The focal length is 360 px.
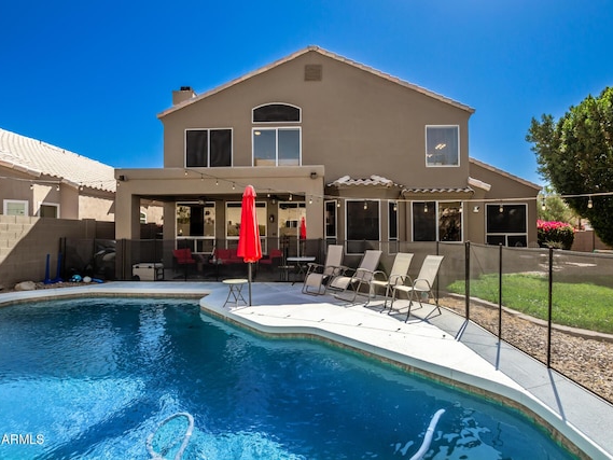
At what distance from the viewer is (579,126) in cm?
1534

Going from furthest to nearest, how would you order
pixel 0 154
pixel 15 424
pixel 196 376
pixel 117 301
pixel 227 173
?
1. pixel 0 154
2. pixel 227 173
3. pixel 117 301
4. pixel 196 376
5. pixel 15 424

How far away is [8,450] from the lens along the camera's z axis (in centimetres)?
380

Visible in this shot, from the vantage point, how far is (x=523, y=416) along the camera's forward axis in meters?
4.06

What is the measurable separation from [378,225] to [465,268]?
704cm

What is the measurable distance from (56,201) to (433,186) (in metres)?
16.7

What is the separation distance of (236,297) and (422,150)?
10.1 metres

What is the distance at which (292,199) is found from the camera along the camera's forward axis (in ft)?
52.0

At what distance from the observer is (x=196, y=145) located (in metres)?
15.7

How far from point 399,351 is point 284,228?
1128 cm

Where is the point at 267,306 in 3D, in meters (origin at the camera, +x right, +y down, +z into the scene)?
(-0.95, 1.86, 8.87)

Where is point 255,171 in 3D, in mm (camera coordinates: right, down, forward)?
(-1774, -2046, 12741)

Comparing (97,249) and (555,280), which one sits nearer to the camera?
(555,280)

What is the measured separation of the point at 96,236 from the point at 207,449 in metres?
14.4

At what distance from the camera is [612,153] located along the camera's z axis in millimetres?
14329

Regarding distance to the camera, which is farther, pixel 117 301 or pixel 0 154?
pixel 0 154

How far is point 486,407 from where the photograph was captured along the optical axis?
4.36 metres

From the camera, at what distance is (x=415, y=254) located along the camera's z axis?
378 inches

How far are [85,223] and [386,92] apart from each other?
1354 cm

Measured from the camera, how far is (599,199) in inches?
599

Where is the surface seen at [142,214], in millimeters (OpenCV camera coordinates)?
(-10671, -994, 23804)

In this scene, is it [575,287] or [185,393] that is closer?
[185,393]

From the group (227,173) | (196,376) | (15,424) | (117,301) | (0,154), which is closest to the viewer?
(15,424)
